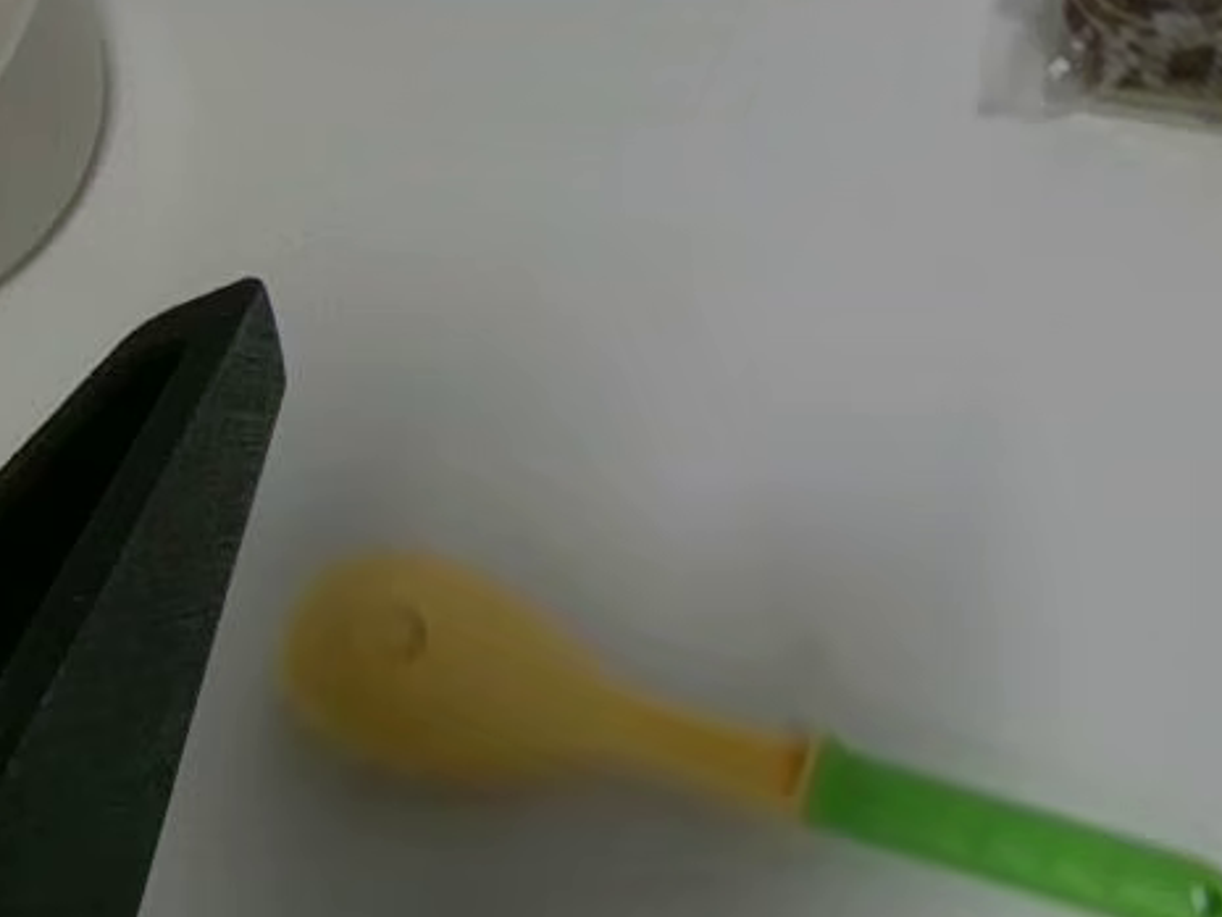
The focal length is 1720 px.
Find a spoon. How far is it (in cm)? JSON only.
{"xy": [716, 752], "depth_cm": 30.0}
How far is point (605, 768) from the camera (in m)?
0.30
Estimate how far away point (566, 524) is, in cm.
32.4
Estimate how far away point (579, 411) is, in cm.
33.5
